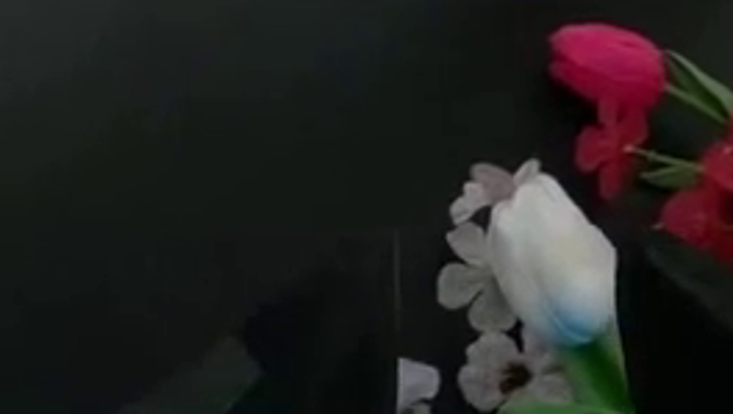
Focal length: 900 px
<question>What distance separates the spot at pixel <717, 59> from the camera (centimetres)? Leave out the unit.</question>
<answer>39.7</answer>
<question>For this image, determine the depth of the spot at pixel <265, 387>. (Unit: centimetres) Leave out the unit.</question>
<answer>6.9</answer>
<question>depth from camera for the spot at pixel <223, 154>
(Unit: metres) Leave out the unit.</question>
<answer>0.329</answer>
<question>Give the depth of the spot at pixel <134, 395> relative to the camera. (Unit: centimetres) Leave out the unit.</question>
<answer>28.1</answer>
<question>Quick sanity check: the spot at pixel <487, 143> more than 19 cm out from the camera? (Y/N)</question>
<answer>Y</answer>
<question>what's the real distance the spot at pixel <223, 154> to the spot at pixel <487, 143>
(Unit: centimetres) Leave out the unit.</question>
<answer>10.1</answer>
